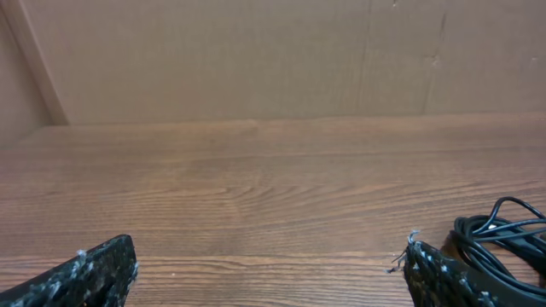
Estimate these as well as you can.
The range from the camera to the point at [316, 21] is 533 millimeters.
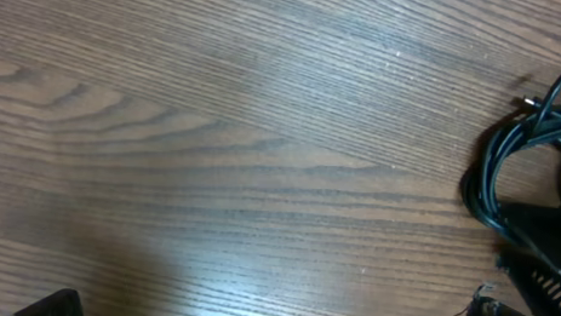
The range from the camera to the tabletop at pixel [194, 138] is 277 millimeters.
